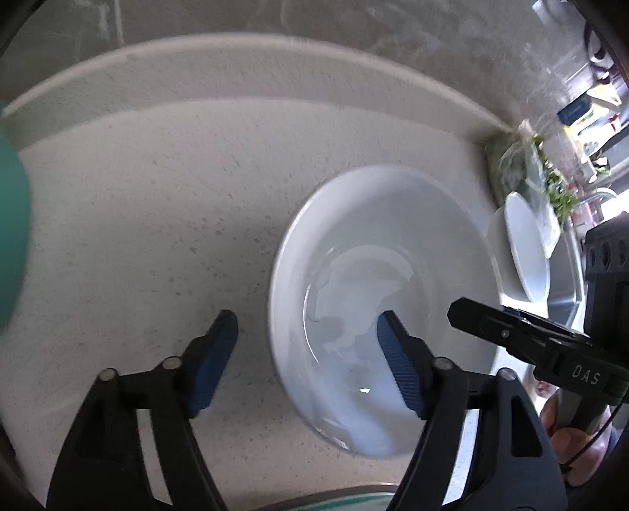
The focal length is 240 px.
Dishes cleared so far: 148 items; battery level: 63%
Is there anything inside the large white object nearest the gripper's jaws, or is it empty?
It is empty.
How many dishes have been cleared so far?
So far, 148 items have been cleared.
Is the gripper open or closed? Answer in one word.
Open
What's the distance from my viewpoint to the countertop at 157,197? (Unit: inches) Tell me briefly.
6.0 in, roughly.
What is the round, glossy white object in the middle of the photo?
It is a white bowl.
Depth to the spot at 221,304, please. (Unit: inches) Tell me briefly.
6.0 in.
